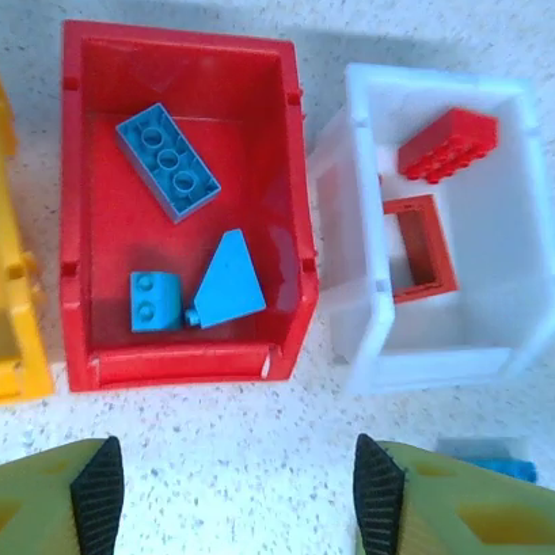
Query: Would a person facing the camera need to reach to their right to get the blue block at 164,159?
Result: yes
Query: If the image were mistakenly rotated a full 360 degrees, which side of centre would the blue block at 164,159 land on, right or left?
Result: left
